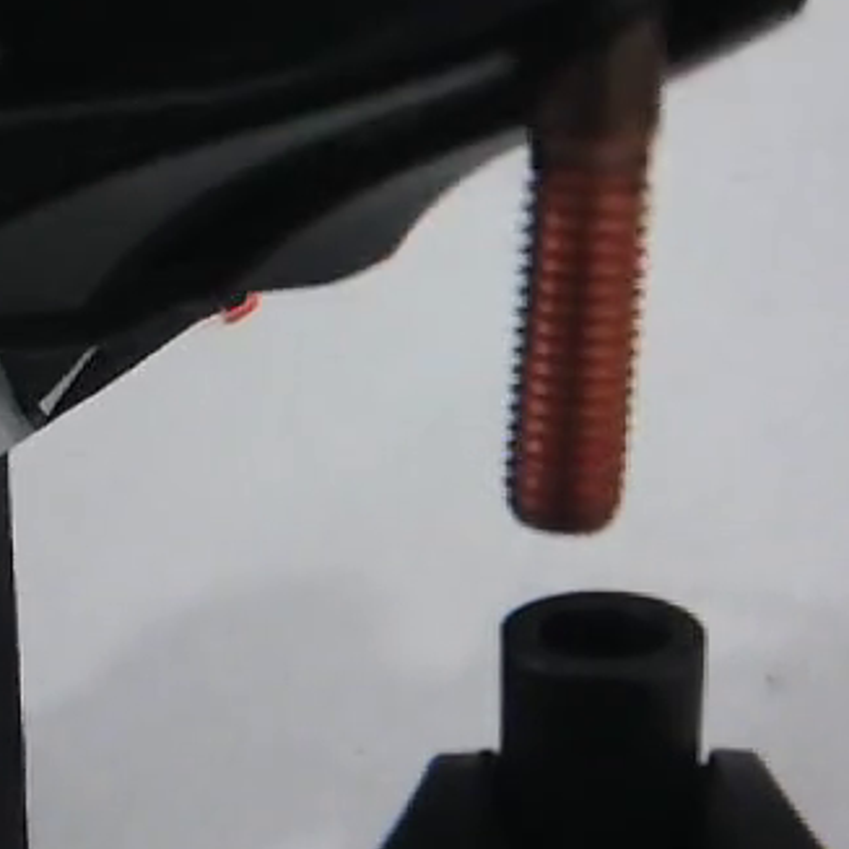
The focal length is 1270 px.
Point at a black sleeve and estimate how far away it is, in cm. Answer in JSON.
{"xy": [598, 808], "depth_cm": 10.3}
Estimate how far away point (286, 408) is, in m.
0.50
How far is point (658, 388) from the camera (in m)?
0.40
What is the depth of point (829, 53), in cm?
51.0
